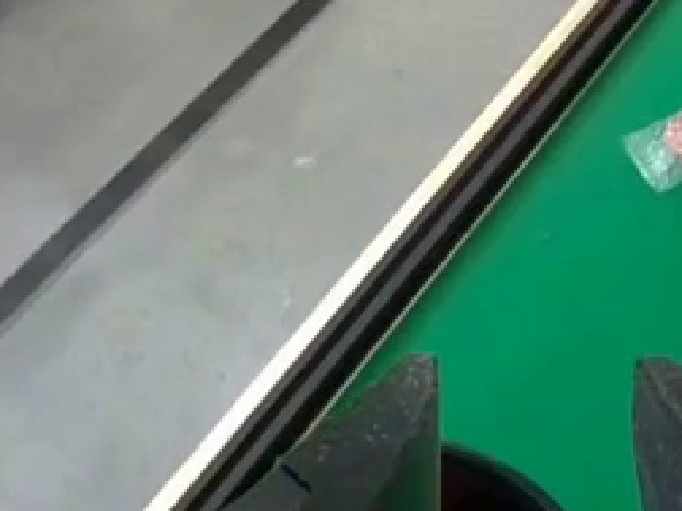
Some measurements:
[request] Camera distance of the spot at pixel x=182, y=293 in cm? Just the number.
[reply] 158
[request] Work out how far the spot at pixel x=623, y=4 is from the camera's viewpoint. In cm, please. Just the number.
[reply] 50
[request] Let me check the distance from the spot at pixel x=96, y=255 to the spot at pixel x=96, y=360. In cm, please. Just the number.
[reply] 23
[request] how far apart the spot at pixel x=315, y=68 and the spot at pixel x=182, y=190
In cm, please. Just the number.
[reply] 36
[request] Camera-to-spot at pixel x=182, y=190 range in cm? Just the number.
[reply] 172
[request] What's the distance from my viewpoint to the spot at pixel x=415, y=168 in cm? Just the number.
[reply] 155
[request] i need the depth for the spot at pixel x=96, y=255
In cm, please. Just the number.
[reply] 170
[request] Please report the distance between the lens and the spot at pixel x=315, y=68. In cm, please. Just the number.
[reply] 178
